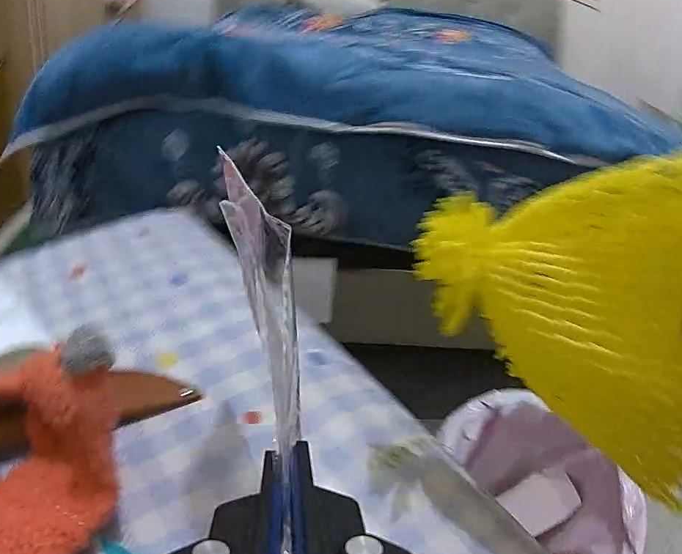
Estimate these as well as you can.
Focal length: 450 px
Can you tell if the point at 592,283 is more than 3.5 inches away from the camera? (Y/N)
Y
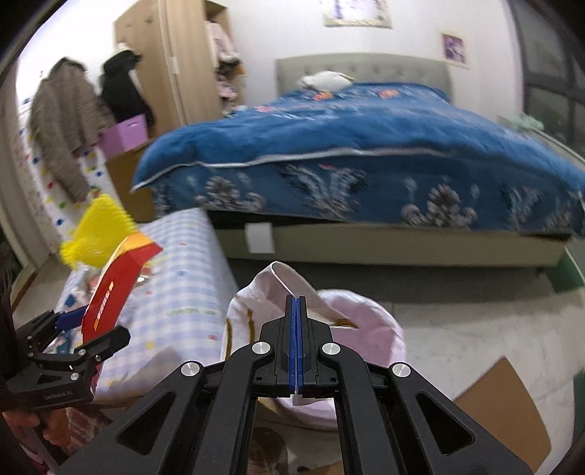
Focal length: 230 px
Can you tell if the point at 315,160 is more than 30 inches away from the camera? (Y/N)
N
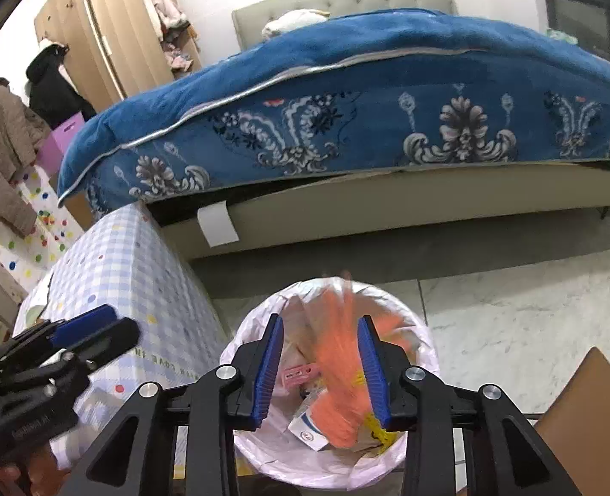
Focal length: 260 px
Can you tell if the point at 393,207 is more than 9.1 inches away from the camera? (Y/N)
Y
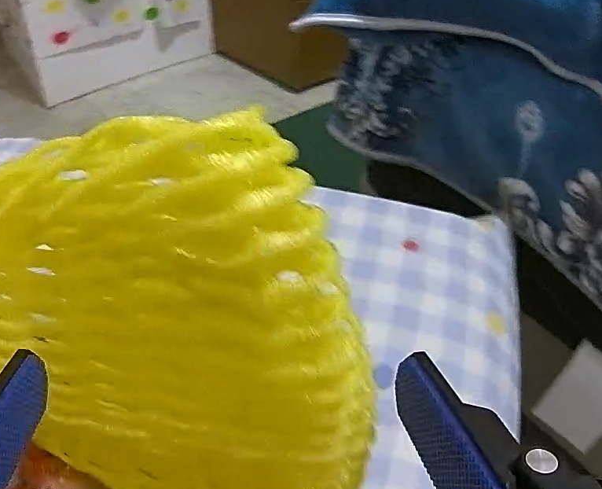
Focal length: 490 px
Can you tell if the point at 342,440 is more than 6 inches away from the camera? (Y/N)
N
